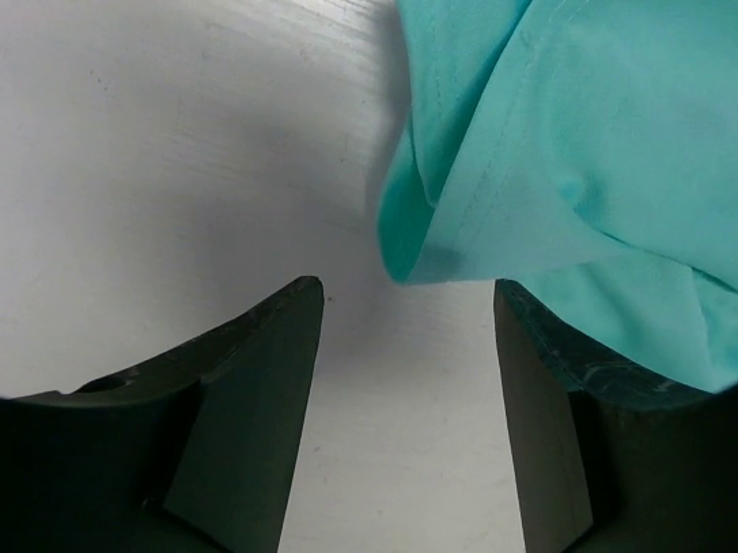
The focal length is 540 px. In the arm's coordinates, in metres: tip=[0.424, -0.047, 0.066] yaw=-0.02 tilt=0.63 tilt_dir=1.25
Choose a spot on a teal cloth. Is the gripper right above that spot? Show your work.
Teal cloth: pixel (635, 139)
Where the gripper would land: (388, 254)
Error right in the picture: about 0.082 m
Error up in the picture: about 0.039 m
Picture right, in the arm's axes = (cos(yaw), sin(yaw)) = (cos(-0.02), sin(-0.02)) = (1.000, -0.020)
Picture up, in the arm's axes = (-sin(yaw), cos(yaw)) = (0.020, 1.000)
Move = error right * picture right + error up * picture up = 0.082 * (1.000, -0.020) + 0.039 * (0.020, 1.000) = (0.083, 0.037) m
Target = tip + move = (0.424, -0.047) + (0.083, 0.037) = (0.507, -0.010) m
Distance to move = sqrt(0.083^2 + 0.037^2) = 0.091 m
Lined up (within 0.02 m)? 0.091 >= 0.02, so no
